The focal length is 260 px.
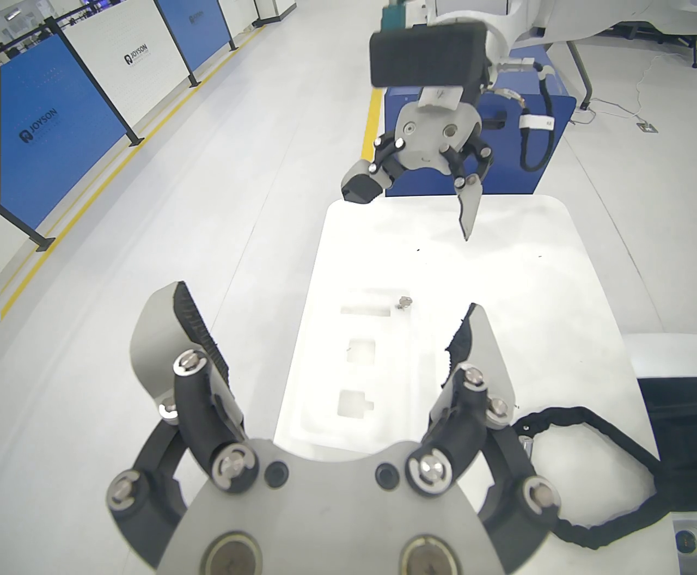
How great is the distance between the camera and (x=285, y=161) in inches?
79.25

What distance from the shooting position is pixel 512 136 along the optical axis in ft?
1.916

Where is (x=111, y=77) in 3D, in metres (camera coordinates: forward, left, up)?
(2.391, 2.251, 2.178)

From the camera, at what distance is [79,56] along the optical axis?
205.6cm

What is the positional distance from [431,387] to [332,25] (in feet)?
18.396

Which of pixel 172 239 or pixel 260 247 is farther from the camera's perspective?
pixel 172 239

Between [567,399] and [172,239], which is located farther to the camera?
[172,239]

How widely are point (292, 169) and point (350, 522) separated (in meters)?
2.148

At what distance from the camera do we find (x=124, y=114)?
2.610 meters

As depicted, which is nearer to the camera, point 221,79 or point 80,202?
point 80,202

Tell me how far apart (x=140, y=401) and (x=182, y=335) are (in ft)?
4.711

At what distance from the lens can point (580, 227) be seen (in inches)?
52.10

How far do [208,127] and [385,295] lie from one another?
3.036 metres

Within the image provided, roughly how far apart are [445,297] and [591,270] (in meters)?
0.310

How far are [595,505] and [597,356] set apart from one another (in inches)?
9.19

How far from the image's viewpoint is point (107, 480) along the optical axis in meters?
0.985

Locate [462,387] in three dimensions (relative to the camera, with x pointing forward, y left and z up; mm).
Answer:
(78, -39, -29)

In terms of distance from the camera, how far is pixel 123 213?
2018mm

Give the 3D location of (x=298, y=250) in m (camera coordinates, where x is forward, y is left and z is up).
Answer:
(1.493, 0.200, 0.237)

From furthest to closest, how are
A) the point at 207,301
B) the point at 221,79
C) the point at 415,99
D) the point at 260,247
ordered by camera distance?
the point at 221,79 > the point at 260,247 > the point at 207,301 > the point at 415,99

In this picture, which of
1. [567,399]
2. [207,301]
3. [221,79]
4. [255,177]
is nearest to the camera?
[567,399]

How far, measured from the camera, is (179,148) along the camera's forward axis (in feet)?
8.091

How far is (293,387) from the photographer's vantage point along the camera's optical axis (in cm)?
44.4
